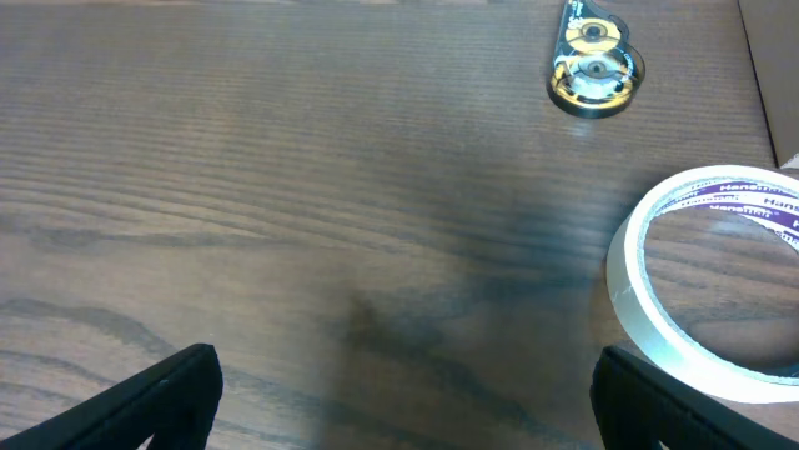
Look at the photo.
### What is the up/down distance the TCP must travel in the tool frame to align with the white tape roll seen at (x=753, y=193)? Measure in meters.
Up: 0.010 m

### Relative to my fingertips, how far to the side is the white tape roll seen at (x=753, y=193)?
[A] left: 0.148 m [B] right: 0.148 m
[B]

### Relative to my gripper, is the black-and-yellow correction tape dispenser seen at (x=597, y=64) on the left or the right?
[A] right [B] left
[A]

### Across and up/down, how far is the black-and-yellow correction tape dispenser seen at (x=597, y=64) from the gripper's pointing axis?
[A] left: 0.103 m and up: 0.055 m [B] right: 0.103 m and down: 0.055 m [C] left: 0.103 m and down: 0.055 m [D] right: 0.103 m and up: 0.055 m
[D]

